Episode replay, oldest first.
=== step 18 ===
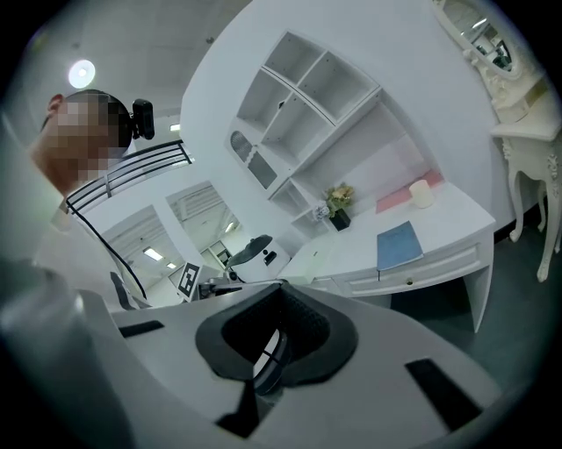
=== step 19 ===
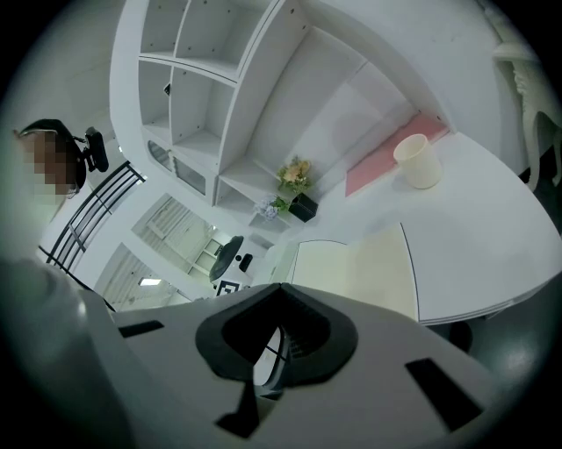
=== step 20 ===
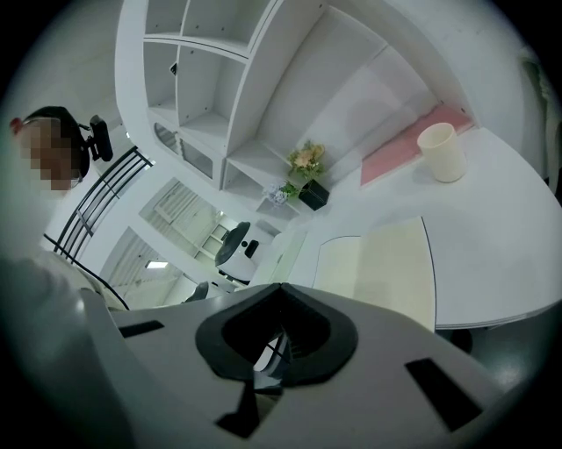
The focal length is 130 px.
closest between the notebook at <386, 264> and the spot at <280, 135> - The notebook at <386, 264>
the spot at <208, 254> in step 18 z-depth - 4.6 metres
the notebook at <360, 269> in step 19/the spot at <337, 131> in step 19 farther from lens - The spot at <337, 131> in step 19
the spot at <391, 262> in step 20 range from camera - 0.2 metres
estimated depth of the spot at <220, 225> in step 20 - 4.8 metres
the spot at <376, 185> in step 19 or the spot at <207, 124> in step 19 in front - The spot at <376, 185> in step 19
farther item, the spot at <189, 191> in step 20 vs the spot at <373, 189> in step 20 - The spot at <189, 191> in step 20
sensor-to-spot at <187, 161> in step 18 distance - 2.3 metres
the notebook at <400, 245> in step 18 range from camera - 0.4 metres
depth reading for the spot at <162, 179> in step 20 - 1.7 metres
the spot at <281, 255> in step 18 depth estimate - 1.4 metres
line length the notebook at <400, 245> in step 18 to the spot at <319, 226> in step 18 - 0.8 metres
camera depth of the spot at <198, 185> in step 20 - 1.6 metres
